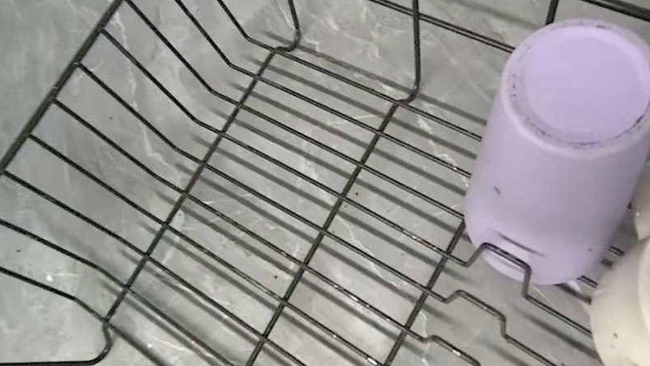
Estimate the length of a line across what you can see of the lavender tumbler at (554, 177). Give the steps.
Actual size ≈ 11.6 cm
Edges: (527, 265), (604, 23)
Size in pixels = √((604 - 527)² + (265 - 23)²) = 254 px
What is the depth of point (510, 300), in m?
0.346
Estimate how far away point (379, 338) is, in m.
0.358
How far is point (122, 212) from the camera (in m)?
0.442
